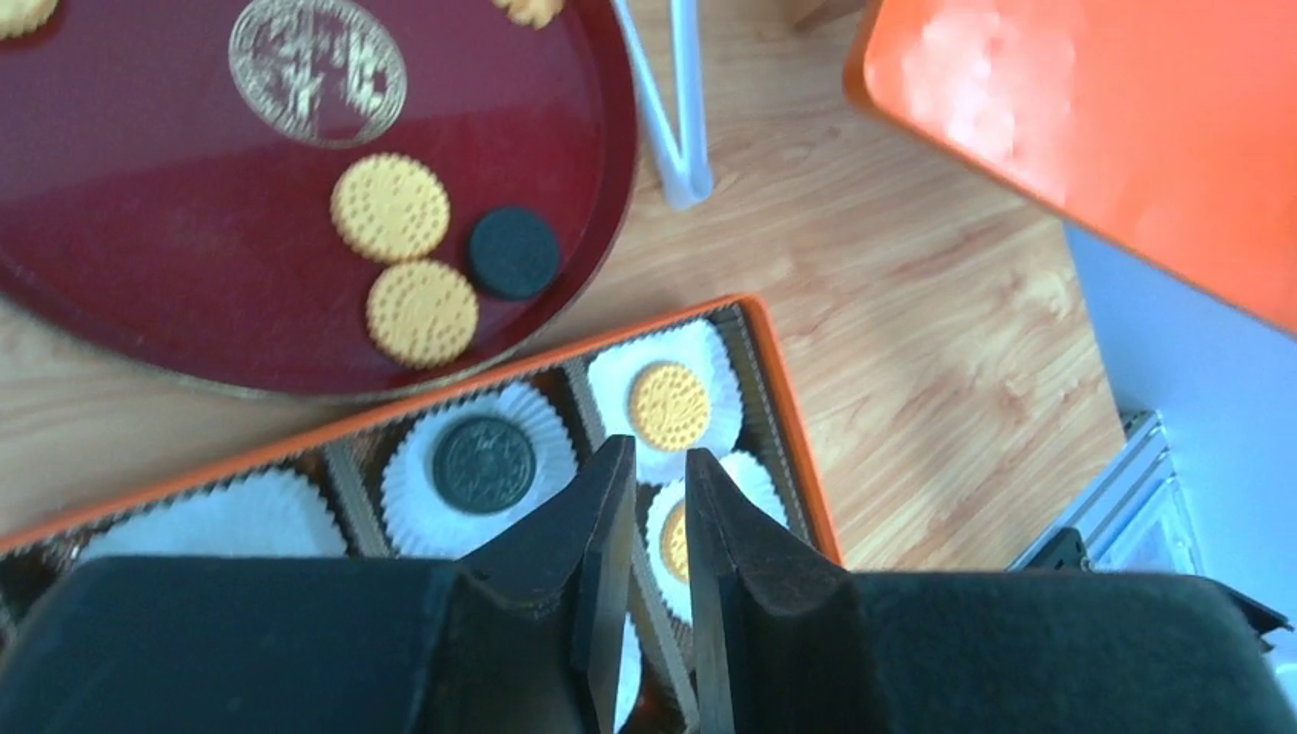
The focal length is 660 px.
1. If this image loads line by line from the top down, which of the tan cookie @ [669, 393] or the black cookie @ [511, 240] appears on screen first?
the black cookie
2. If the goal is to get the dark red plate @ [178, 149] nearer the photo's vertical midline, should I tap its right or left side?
left
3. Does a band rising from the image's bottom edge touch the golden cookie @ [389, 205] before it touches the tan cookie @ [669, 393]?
no
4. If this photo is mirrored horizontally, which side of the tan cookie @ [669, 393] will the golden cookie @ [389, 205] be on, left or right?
right
